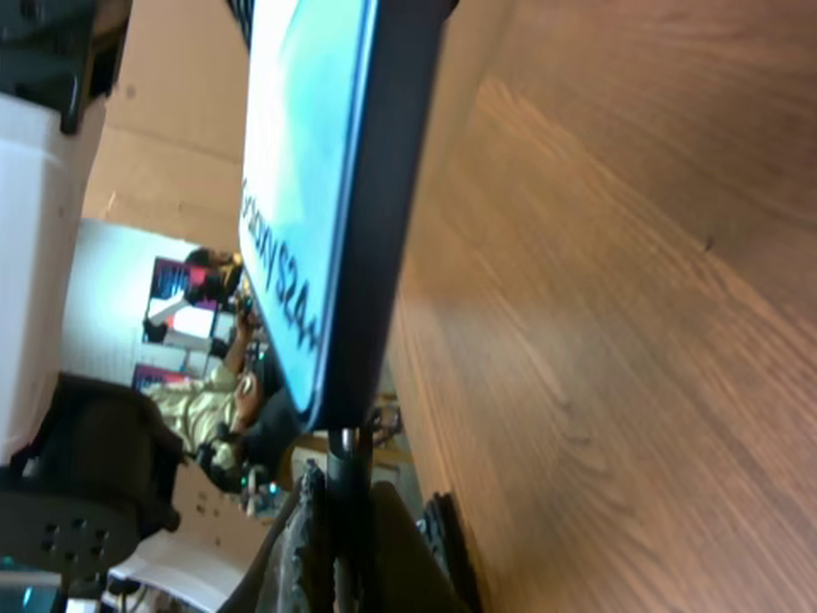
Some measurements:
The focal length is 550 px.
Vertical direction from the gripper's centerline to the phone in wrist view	up
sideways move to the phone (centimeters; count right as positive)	-0.2
